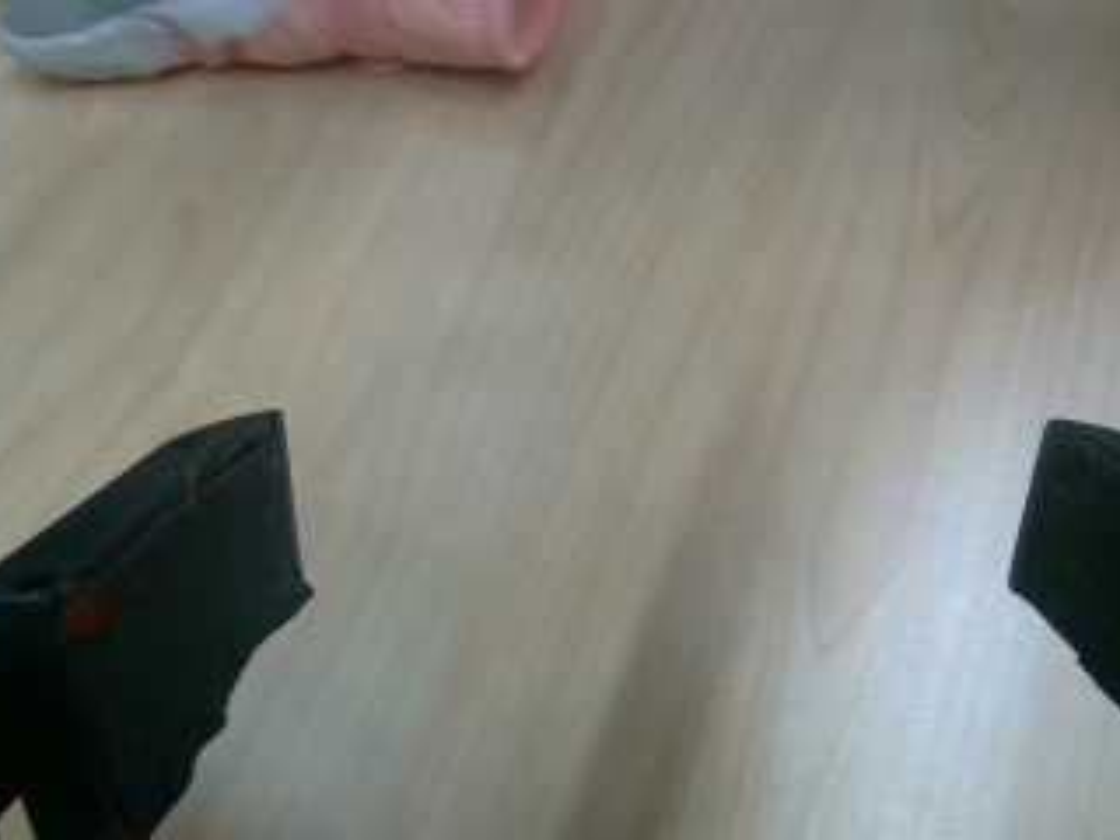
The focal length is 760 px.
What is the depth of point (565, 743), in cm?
17.5
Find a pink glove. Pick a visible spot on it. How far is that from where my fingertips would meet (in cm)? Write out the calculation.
Where the fingertips would meet: pixel (649, 471), depth ≈ 11.4 cm
Pink glove: pixel (82, 40), depth ≈ 24.9 cm
Ahead = object depth - fingertip depth = 24.9 - 11.4 = 13.5 cm
Right of the fingertips ≈ -17.5 cm
Down from the fingertips ≈ -13.3 cm
Total distance = √(ahead² + right² + down²) = √(13.5² + (-17.5)² + (-13.3)²) = 25.8 cm
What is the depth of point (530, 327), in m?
0.219
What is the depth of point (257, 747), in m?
0.179
